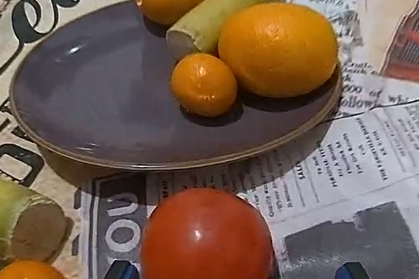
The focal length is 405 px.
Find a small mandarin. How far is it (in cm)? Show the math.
Position in the image: (204, 84)
Opposite edges: (189, 56), (219, 116)
Apparent size = sqrt((219 - 189)**2 + (116 - 56)**2) = 67 px
True size ~ 3.4 cm
Distance = focal length * true size / apparent size = 405 * 3.4 / 67 = 20.6 cm
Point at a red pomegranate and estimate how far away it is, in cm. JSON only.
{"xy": [207, 253], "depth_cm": 12.9}
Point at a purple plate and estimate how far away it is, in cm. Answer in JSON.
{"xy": [90, 94], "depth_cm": 22.7}
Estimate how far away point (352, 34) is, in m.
0.26
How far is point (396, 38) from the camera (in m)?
0.25
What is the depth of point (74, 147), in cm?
17.5
